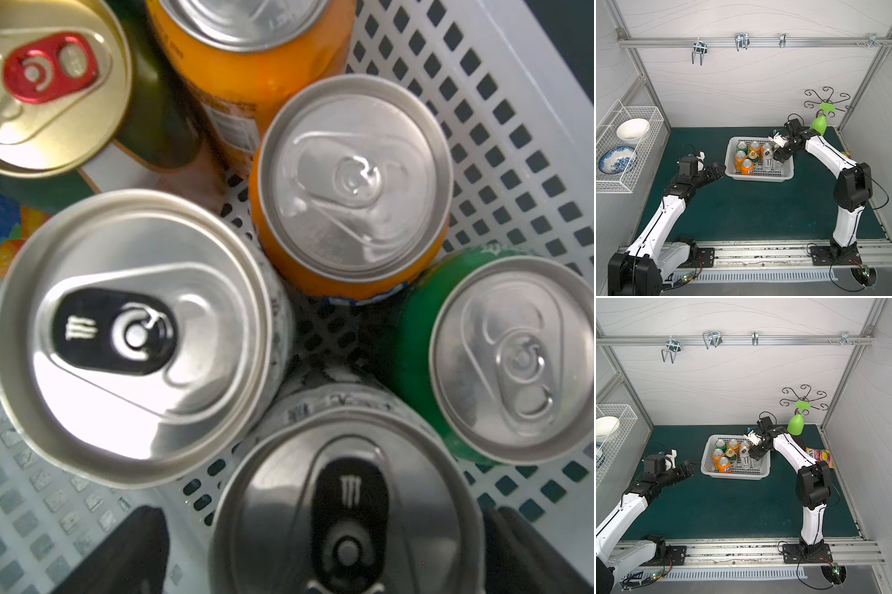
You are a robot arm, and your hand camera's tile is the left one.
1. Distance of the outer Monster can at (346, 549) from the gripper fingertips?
0.017 metres
